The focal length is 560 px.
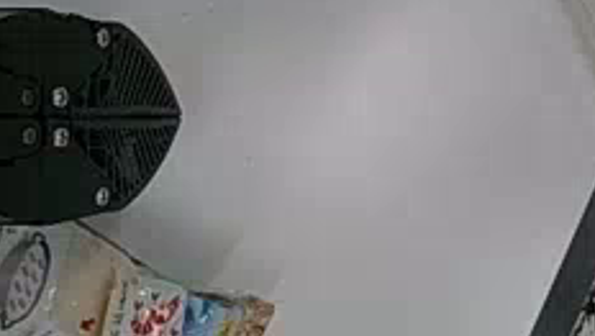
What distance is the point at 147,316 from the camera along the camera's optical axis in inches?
9.91

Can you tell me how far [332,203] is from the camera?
1.030 feet

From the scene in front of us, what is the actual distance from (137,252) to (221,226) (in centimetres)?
4.1

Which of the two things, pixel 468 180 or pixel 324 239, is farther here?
pixel 468 180

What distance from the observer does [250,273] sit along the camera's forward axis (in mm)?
291

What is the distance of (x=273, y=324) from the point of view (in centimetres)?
30.4

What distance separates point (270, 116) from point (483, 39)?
176 mm

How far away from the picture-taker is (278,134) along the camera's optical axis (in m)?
0.286

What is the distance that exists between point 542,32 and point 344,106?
0.661 feet

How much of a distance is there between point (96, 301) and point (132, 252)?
2.5 centimetres

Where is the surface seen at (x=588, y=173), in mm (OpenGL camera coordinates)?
(260, -5, -480)

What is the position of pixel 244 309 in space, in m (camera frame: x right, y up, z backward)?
(-0.025, -0.069, -0.284)

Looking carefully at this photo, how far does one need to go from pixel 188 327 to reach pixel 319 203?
92mm

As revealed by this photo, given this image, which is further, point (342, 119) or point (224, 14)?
point (342, 119)

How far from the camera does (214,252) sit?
27.6 centimetres

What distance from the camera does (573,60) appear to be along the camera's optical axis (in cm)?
43.9

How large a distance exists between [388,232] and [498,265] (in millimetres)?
125

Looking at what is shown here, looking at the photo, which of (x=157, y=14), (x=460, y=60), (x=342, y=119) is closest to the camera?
(x=157, y=14)

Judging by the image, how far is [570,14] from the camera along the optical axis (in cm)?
42.3

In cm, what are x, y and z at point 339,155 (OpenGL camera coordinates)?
(2.4, 0.8, -31.2)

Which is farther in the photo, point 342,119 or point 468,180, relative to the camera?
point 468,180

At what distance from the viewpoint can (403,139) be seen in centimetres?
33.8

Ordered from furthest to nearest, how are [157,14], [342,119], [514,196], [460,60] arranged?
1. [514,196]
2. [460,60]
3. [342,119]
4. [157,14]
